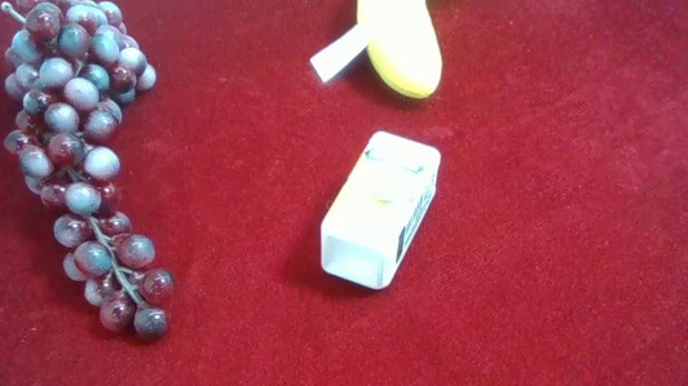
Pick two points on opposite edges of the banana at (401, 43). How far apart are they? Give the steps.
Physical size ≈ 4.6 cm
Opposite edges: (367, 50), (435, 37)
Apparent size = sqrt((435 - 367)^2 + (50 - 37)^2) = 69 px
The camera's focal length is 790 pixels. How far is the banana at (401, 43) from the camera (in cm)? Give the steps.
Distance = focal length * physical size / apparent size = 790 * 4.6 / 69 = 52.7 cm
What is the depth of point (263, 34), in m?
0.57
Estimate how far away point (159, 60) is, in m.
0.55
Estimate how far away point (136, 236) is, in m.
0.42
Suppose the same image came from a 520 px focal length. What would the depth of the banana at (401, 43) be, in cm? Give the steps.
Distance = focal length * physical size / apparent size = 520 * 4.6 / 69 = 34.7 cm
